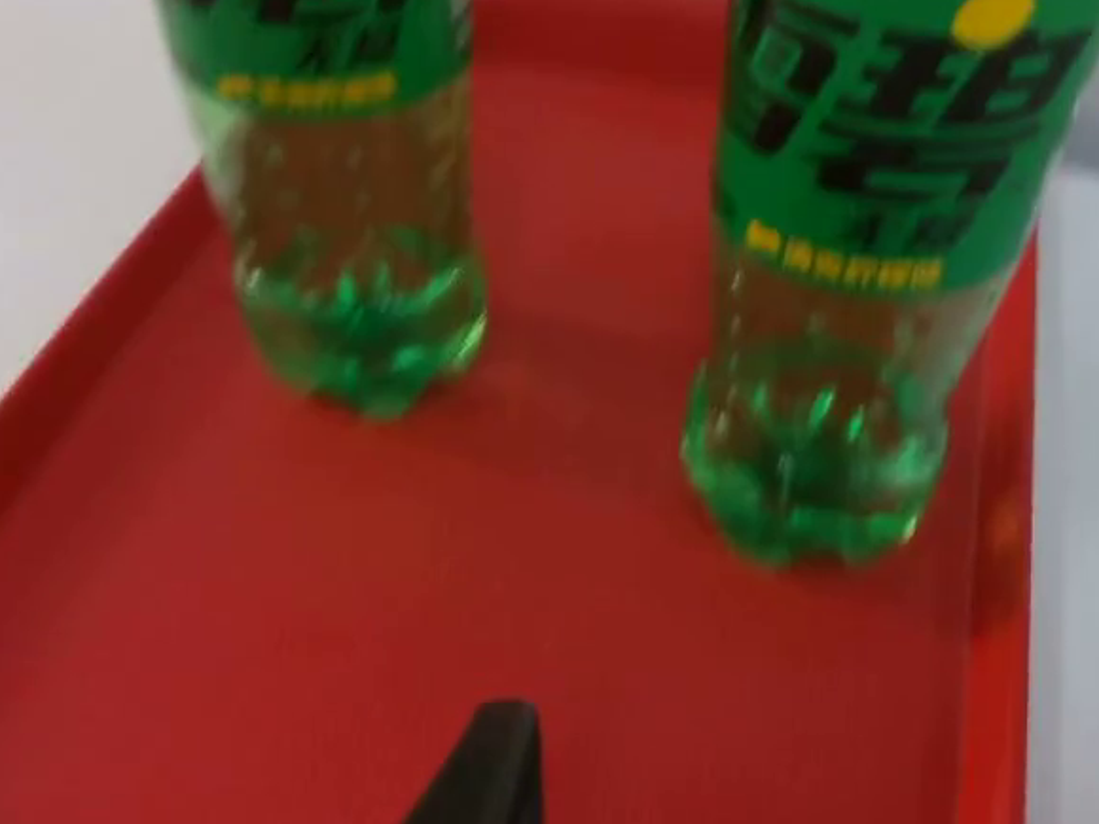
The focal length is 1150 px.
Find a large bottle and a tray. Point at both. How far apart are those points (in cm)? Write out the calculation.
Large bottle: pixel (326, 80), depth ≈ 23.4 cm
Tray: pixel (260, 595), depth ≈ 27.4 cm
Offset across the image ≈ 11.1 cm
Depth offset = 27.4 - 23.4 = 4.0 cm
Total distance = √(offset across the image² + depth offset²) = √(11.1² + 4.0²) = 11.8 cm
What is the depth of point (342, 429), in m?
0.308
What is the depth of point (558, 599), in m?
0.276
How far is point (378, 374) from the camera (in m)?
0.302
